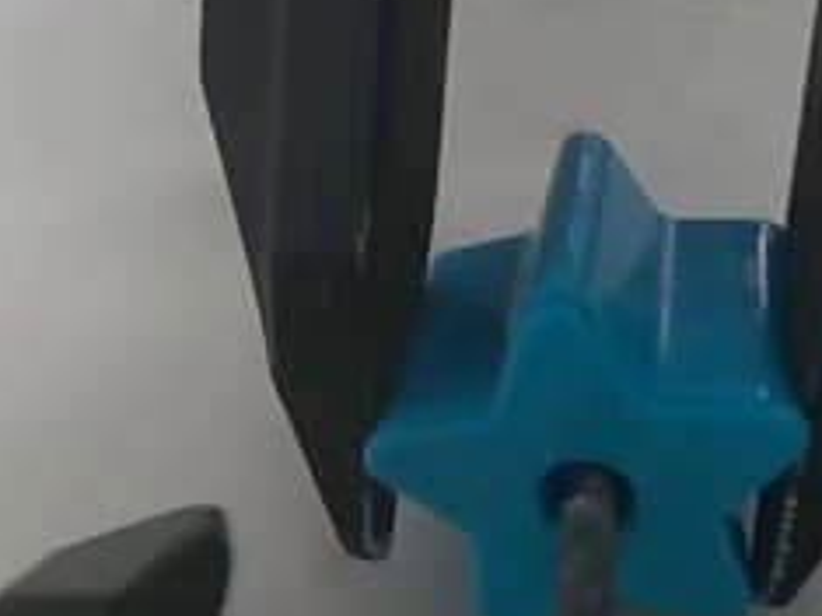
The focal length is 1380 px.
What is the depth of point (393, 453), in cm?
9.6
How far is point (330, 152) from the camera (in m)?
0.097
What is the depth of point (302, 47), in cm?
9.5
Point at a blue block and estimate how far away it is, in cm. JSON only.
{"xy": [610, 341], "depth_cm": 8.9}
